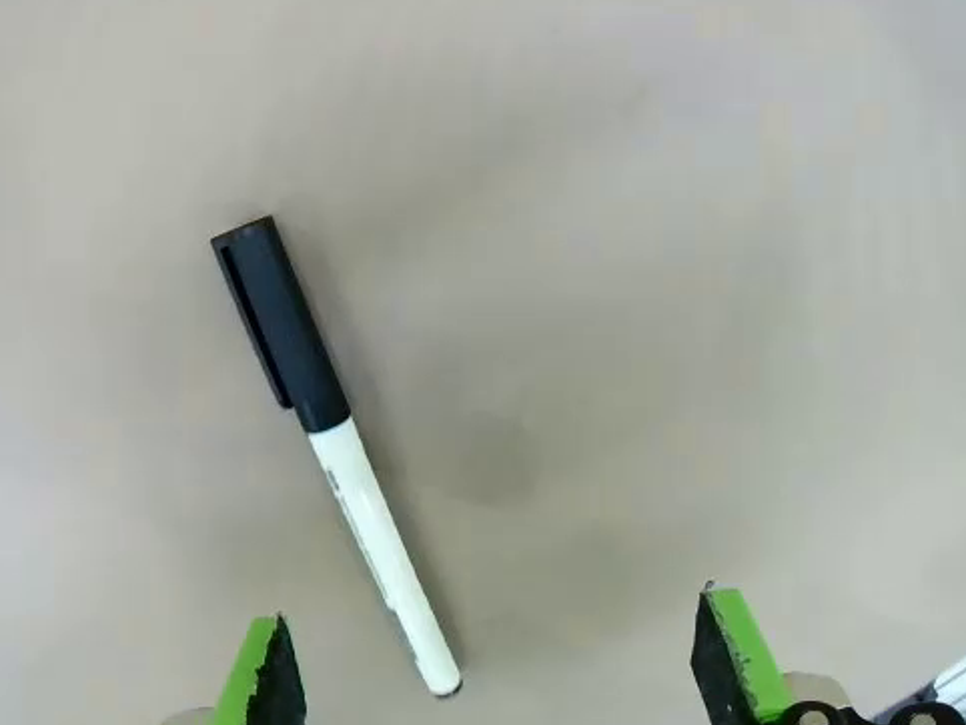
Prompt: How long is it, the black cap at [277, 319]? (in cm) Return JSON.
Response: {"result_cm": 5}

